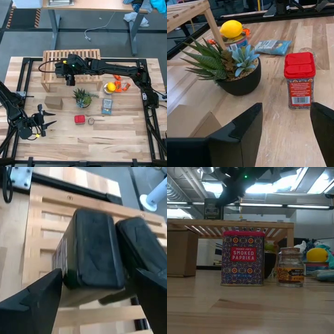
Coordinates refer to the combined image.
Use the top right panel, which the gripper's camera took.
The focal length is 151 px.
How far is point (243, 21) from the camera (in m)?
0.72
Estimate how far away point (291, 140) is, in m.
0.23
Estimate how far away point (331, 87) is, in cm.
30.6
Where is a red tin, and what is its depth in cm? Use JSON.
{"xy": [299, 79], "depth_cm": 22.7}
